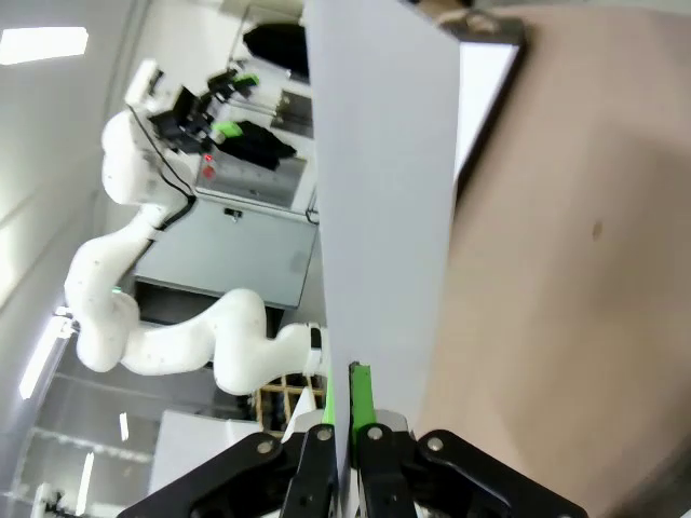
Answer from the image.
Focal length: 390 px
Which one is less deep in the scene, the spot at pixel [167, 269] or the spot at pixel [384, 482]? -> the spot at pixel [384, 482]
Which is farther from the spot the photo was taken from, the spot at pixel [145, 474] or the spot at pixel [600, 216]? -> the spot at pixel [145, 474]
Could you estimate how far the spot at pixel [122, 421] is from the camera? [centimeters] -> 285 cm
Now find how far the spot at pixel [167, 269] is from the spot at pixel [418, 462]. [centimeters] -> 499 cm
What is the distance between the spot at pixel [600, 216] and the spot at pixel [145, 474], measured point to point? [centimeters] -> 344 cm
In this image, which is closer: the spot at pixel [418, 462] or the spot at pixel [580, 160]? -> the spot at pixel [418, 462]
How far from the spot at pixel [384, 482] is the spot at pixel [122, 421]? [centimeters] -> 364 cm
